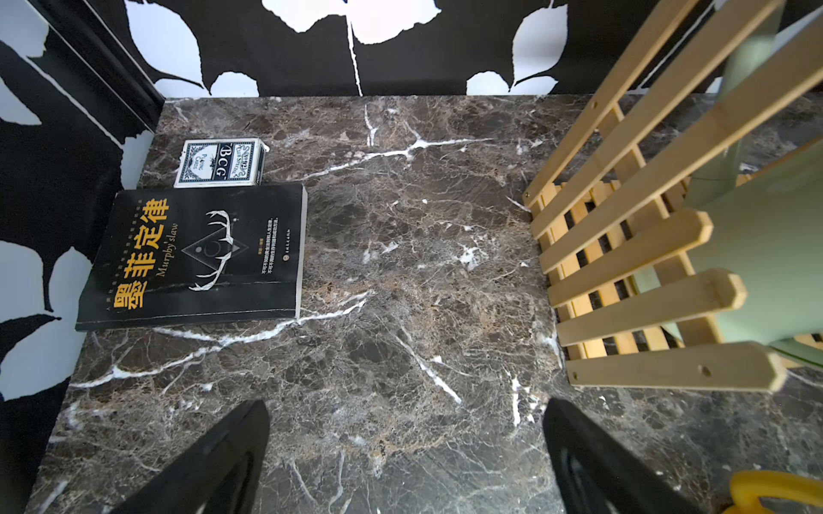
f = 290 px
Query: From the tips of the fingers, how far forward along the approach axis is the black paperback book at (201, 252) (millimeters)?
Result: Approximately 210 mm.
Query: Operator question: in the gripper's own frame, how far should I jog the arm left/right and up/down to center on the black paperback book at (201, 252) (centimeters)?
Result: Left: 21.5 cm and down: 5.3 cm.
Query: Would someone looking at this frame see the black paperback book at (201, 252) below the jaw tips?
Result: No.
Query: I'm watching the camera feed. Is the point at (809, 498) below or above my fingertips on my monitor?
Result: Below.
